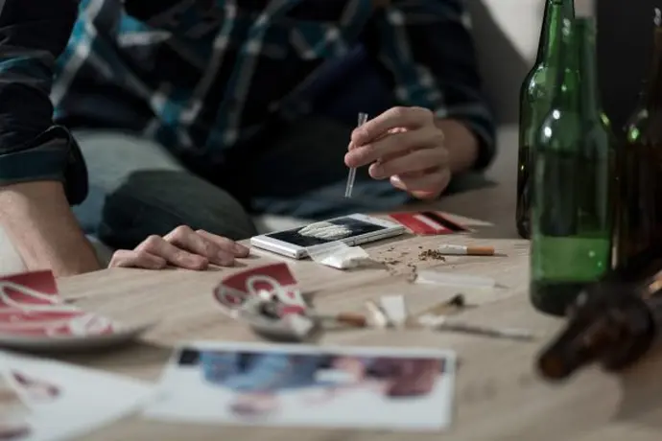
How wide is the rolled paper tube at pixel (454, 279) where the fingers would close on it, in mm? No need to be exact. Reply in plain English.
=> Measured across, the rolled paper tube at pixel (454, 279) comes to 9 mm.
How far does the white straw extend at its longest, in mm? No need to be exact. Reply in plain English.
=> End to end, the white straw spans about 74 mm.
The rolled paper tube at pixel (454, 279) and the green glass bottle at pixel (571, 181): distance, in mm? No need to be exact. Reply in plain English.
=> Between the rolled paper tube at pixel (454, 279) and the green glass bottle at pixel (571, 181), the distance is 128 mm.
